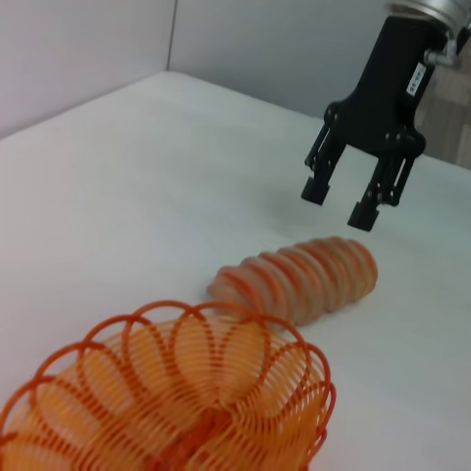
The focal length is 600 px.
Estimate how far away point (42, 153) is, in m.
0.545
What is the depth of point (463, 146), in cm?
269.0
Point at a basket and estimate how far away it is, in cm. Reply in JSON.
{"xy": [203, 390], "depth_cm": 33.6}
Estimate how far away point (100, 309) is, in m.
0.391
